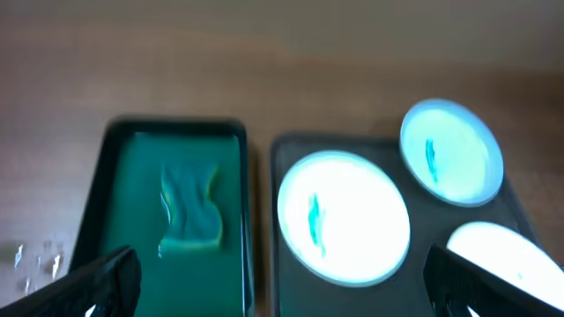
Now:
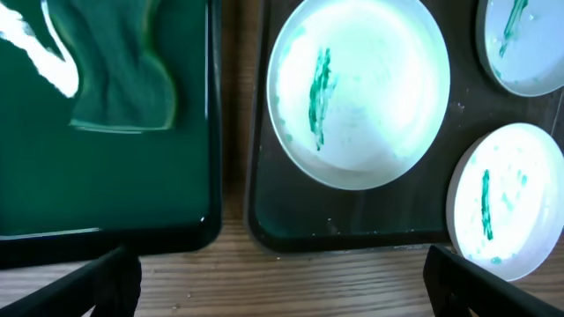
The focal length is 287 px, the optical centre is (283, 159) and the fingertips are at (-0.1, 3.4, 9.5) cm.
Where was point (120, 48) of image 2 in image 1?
[195, 199]
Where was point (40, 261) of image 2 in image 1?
out of view
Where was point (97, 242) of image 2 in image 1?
out of view
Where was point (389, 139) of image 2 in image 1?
[370, 243]
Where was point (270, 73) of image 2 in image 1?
[280, 207]
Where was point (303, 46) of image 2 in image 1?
[298, 193]
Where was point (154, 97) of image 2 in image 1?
[211, 222]
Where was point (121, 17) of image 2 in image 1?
[197, 184]
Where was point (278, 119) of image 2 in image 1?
[290, 238]
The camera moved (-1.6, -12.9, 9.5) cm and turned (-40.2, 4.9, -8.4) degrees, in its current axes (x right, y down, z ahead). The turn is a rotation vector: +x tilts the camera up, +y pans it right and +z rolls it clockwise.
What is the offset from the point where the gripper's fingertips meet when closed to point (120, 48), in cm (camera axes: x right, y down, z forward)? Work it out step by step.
Same point in image 1: (195, 199)
Lens distortion: small
With the camera's turn undone = (195, 199) rotated by (40.2, -4.9, 8.4) degrees = (158, -45)
Shift in y = -45 - 48 = -93 px
Pixels from centre = -45 - 159 = -204 px
Depth = (focal length · move down - pixels from centre · move ahead) / shift = (287 · (-12.9) - (-204) · 9.5) / (-93) = (-3702.3 - (-1938)) / (-93) = -1764.3 / (-93) = 19.0 cm
Right of the camera = (x - centre x) · depth / focal length = (120 - 283) · 19.0 / 287 = -10.8 cm
Down from the camera = (y - centre y) · depth / focal length = (48 - 159) · 19.0 / 287 = -7.3 cm
Offset = (right, down, depth) - fingertips = (-10.8, -7.3, 19.0) - (-0.1, 3.4, 9.5) = (-10.7, -10.7, 9.5) cm
If I closed now, would that point be between the fingertips? no
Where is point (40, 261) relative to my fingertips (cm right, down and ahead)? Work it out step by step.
Same point in image 1: out of view, so can't triangulate
Depth ≈ 20.2 cm
Right of the camera ≈ -17.3 cm
Down from the camera ≈ 7.3 cm
Offset = (right, down, depth) - fingertips = (-17.3, 7.3, 20.2) - (-0.1, 3.4, 9.5) = (-17.2, 3.9, 10.7) cm
If I closed now, would that point be between the fingertips? no
